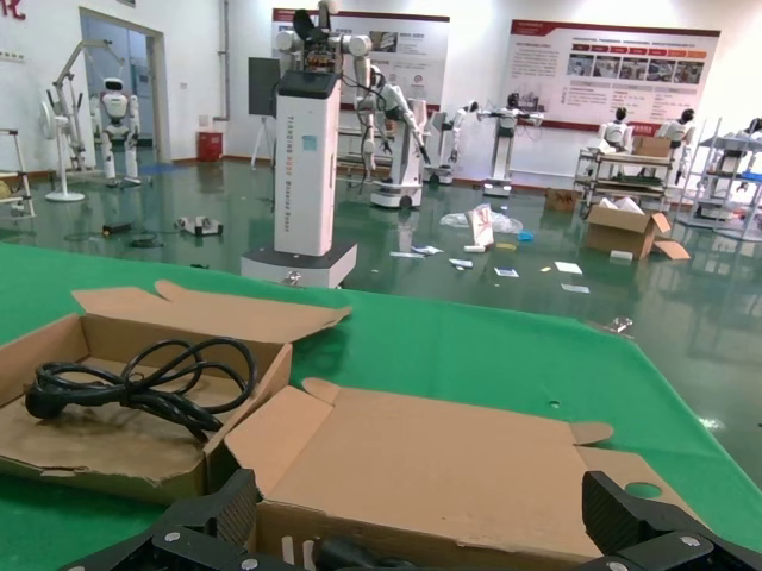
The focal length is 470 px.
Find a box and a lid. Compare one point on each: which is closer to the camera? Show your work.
Box: pixel (112, 449), depth ~ 39.1 cm
Lid: pixel (199, 312), depth ~ 61.2 cm
Comparison: 39.1 < 61.2
Closer to the camera: box
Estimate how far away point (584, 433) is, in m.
0.45
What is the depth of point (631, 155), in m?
6.00
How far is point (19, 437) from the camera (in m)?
0.39
